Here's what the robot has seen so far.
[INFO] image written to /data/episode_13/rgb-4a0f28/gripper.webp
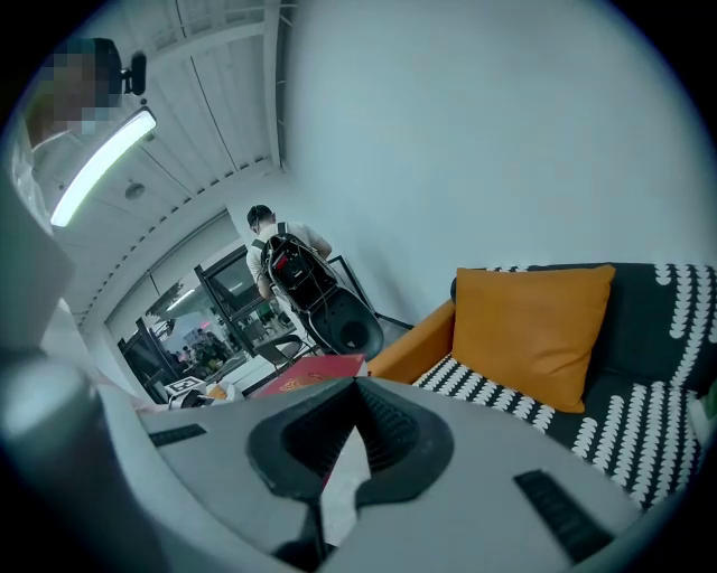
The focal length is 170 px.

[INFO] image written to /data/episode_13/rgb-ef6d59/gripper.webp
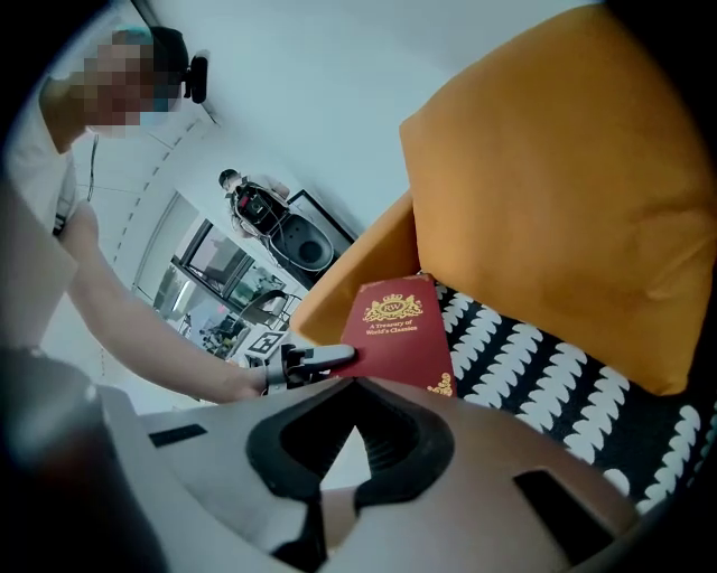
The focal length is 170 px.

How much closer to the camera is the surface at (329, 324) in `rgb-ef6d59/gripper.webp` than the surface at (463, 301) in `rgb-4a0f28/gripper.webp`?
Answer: 12 cm
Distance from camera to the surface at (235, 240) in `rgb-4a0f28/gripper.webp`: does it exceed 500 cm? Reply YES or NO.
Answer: NO
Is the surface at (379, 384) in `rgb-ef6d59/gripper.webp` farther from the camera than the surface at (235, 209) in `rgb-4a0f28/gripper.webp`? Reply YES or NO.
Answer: NO
